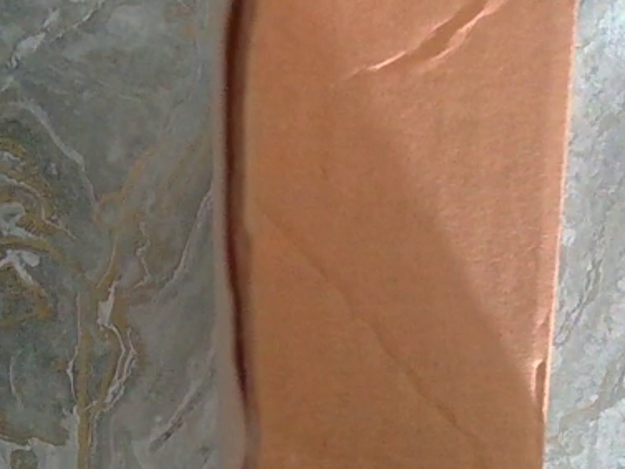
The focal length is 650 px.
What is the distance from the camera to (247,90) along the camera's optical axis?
70 mm

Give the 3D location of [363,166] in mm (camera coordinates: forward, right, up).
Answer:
(72, 6, 7)

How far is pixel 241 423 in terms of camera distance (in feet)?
0.232

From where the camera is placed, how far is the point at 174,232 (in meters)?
0.172

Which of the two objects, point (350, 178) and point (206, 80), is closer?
point (350, 178)

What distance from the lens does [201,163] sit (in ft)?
0.563

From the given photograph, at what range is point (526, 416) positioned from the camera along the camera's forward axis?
0.076m

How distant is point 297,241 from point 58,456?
13.1cm

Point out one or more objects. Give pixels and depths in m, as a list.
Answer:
- paper box [398,224]: 0.073 m

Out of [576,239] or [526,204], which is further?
[576,239]

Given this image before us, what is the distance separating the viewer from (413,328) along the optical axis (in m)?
0.073

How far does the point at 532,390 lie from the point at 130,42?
13.4 cm

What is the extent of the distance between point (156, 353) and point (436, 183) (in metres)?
0.119

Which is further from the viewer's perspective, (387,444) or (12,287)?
(12,287)

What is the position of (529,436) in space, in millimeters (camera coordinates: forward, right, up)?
(76, 27, -25)

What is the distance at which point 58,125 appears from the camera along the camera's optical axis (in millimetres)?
167

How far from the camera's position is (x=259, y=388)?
2.77 inches

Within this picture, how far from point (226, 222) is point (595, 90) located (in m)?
0.149
